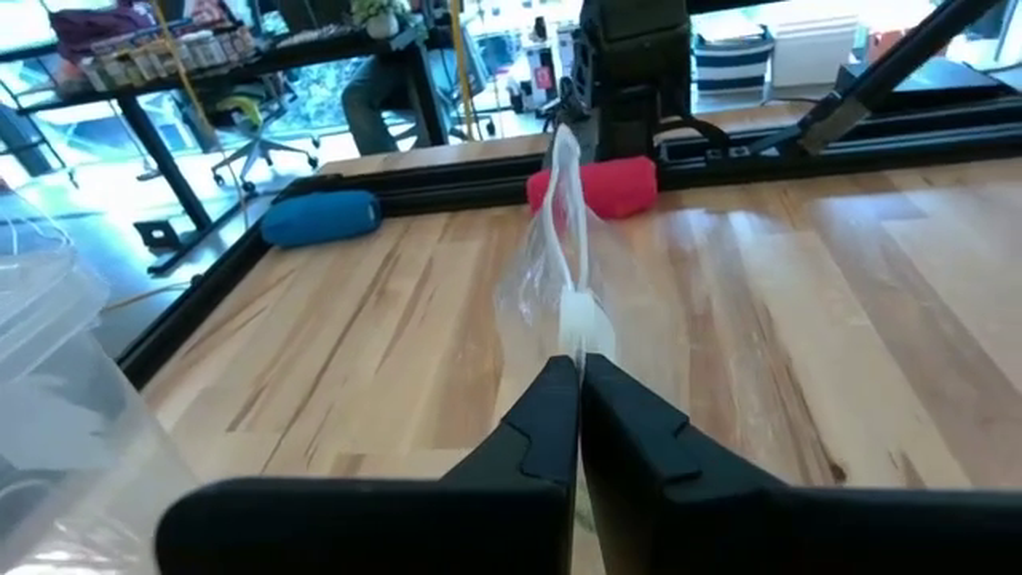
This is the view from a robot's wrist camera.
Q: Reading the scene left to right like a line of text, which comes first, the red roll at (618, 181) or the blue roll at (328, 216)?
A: The blue roll.
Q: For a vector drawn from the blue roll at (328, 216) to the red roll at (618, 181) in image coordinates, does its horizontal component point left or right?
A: Right.
